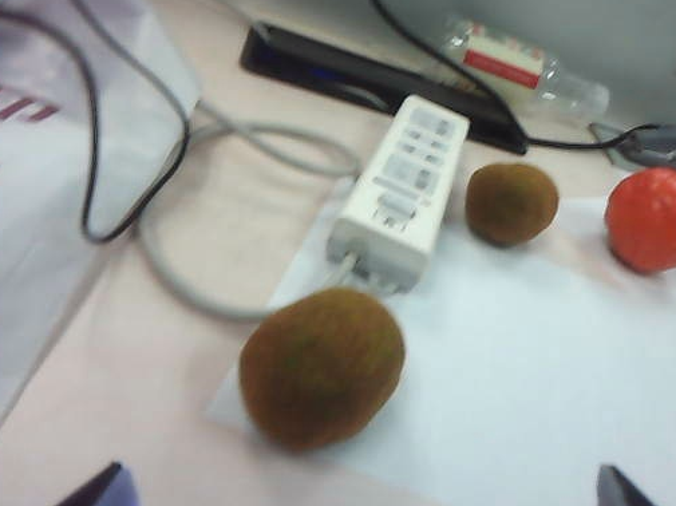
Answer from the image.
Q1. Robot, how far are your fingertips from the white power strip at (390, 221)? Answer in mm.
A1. 244

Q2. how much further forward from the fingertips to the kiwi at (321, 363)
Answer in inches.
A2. 4.3

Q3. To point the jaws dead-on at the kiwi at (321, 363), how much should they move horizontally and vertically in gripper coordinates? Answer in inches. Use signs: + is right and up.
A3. [-1.1, -2.9]

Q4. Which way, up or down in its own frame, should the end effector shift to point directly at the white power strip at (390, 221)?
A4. down

